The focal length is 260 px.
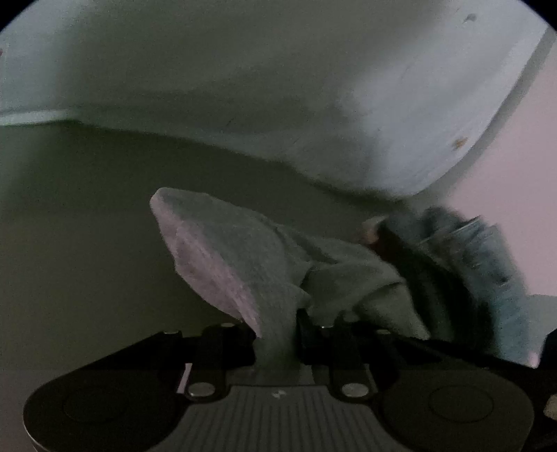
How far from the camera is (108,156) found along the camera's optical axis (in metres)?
0.28

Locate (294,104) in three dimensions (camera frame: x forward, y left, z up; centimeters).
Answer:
(33.0, -2.7, 20.9)

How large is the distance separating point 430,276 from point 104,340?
0.34 m

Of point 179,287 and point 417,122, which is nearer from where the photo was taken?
point 179,287

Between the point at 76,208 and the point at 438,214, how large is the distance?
0.48 metres

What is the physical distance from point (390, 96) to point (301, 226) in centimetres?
25.1

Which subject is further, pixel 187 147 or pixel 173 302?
pixel 187 147

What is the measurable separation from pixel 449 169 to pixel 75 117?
739 millimetres

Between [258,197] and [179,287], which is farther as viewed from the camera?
[258,197]

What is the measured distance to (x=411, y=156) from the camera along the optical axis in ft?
1.41

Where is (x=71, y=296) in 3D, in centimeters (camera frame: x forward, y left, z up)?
(17.0, 17.8, -4.1)

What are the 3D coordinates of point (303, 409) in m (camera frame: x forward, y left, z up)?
(0.054, -0.007, -0.039)

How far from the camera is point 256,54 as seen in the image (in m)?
0.26

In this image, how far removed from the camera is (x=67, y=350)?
0.476 feet

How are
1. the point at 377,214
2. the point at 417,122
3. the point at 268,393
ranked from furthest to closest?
the point at 377,214, the point at 417,122, the point at 268,393

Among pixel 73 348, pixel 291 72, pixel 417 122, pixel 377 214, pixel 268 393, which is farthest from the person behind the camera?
pixel 377 214

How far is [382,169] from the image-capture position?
0.46 metres

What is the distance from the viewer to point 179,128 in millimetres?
346

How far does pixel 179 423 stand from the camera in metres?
0.05

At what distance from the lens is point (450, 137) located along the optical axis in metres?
0.39

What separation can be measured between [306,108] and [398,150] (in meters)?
0.20

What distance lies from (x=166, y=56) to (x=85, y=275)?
27.7 centimetres

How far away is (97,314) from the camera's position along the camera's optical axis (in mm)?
176
